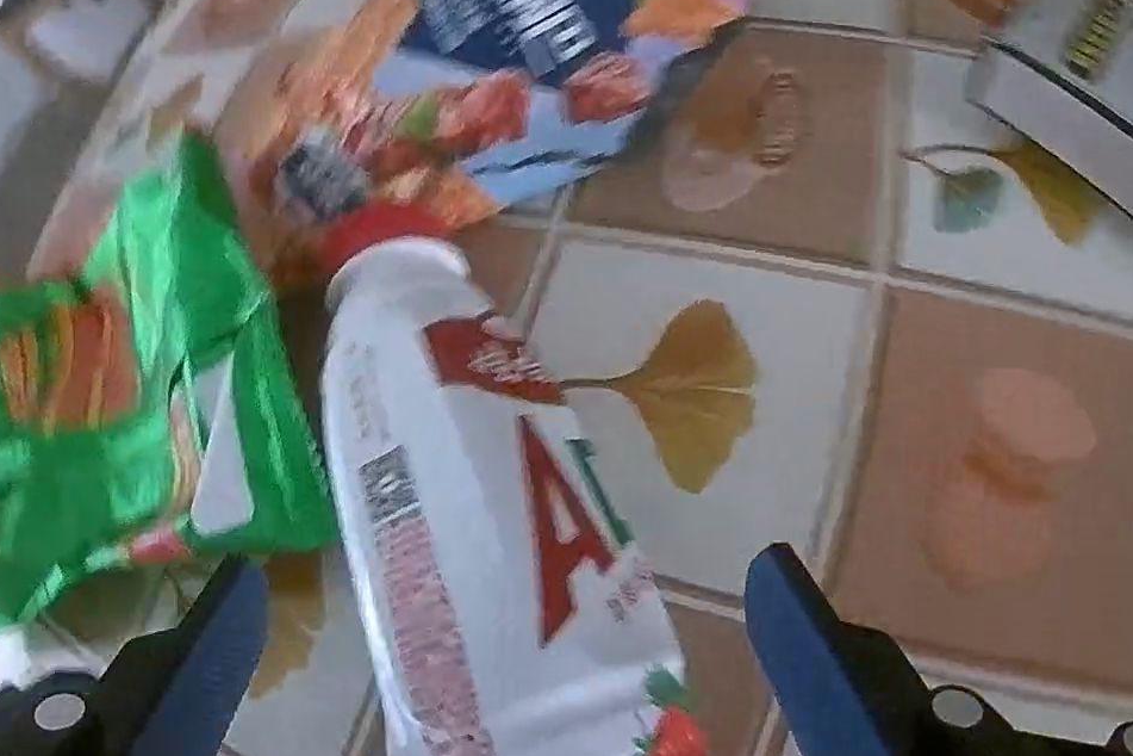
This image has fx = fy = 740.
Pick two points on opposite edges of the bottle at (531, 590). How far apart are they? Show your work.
True size ≈ 5.6 cm
Edge pixels: (372, 656), (636, 547)
Size in the image = √((636 − 372)² + (656 − 547)²) = 286 px
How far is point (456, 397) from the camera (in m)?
0.15
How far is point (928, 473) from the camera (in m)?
0.16
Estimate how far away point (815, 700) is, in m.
0.08
